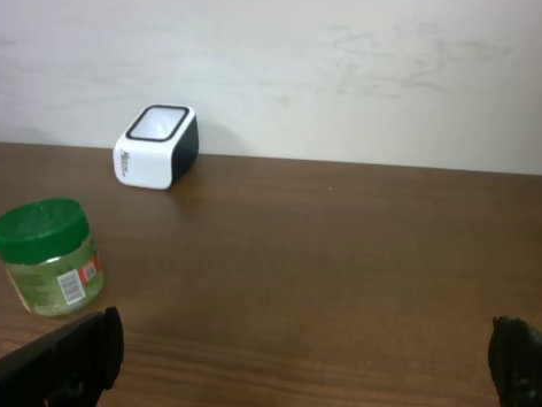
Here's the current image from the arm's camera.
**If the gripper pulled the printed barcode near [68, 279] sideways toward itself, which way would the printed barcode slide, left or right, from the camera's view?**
right

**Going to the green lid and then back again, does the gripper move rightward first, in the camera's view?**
no

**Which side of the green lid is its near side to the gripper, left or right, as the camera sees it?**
right

